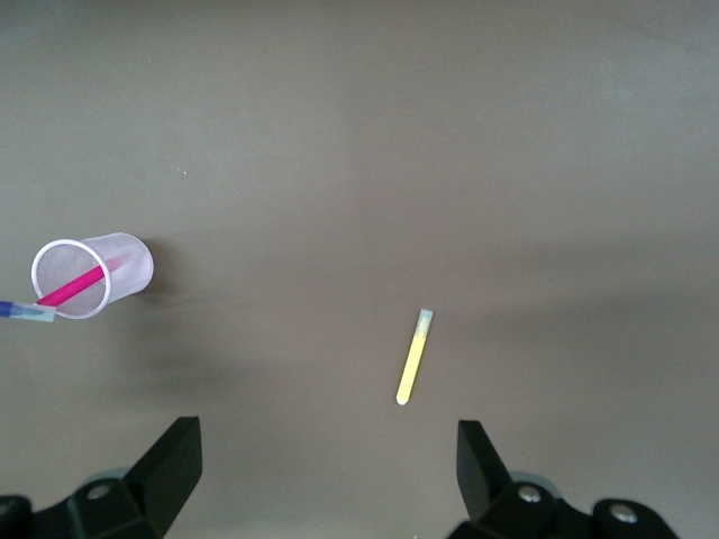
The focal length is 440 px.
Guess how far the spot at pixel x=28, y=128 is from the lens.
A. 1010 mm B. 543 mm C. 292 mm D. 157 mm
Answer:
B
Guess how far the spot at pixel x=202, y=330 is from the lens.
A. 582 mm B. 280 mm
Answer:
A
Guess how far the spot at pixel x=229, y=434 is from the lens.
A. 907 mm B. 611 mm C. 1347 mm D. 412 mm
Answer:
B
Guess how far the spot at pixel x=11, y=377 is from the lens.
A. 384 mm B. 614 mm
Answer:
B
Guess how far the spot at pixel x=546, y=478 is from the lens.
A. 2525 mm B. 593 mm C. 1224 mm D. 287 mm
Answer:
B
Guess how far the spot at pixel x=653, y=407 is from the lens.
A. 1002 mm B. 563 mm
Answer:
B
